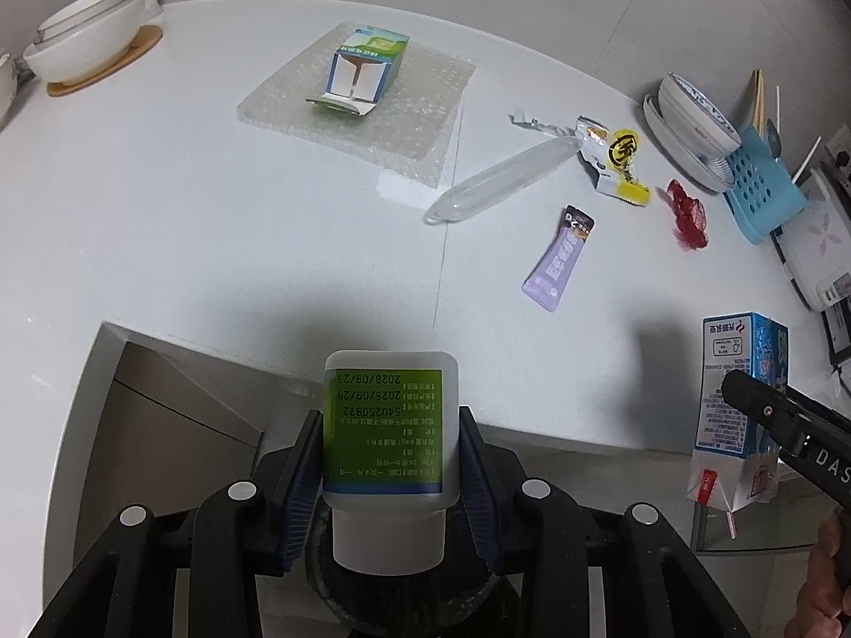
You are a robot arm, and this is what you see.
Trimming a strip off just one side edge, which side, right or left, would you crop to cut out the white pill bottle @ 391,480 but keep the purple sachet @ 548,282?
left
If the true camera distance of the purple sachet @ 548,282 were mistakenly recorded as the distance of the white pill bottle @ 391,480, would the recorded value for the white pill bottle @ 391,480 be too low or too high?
too high
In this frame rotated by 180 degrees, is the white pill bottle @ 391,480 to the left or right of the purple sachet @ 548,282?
right
